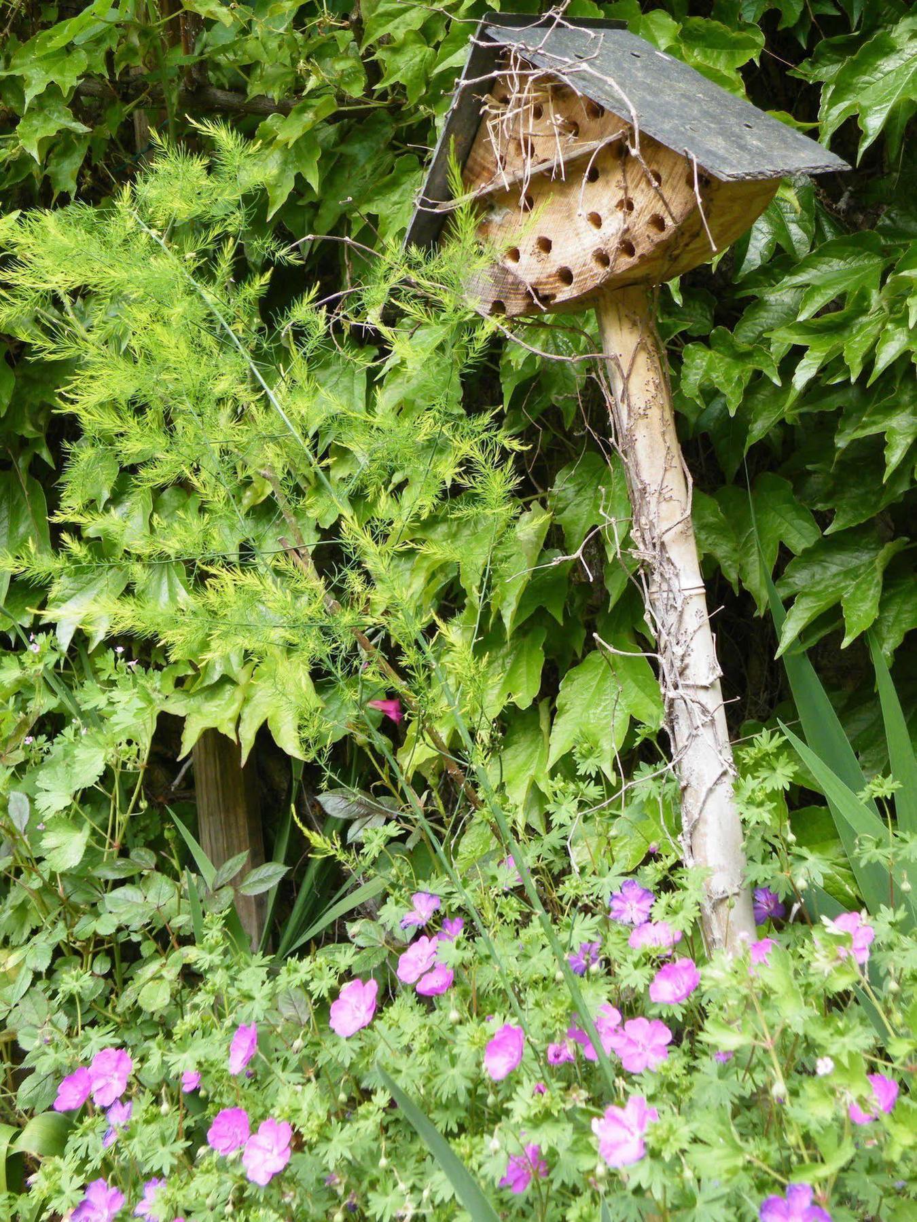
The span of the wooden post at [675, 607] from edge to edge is 4 cm.
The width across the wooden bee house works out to 30 cm.
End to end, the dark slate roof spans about 30 cm.
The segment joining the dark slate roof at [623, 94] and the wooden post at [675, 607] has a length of 39 cm.
